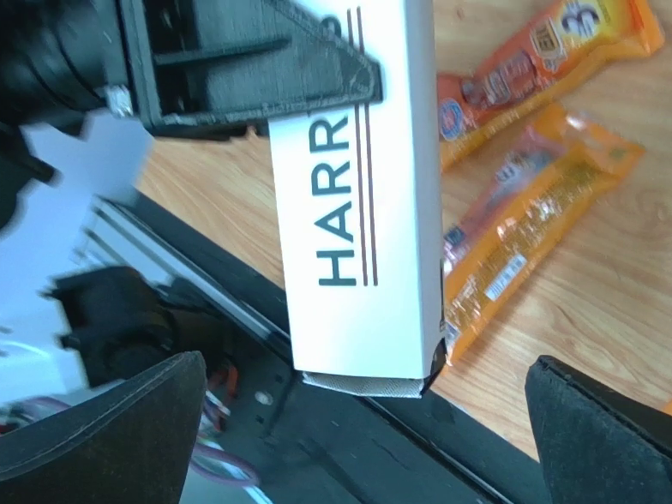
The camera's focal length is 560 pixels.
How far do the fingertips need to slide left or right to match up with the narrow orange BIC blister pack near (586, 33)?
Right 5.2 inches
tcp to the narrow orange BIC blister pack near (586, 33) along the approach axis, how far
9.8 inches
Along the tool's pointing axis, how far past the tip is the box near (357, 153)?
3.3 inches
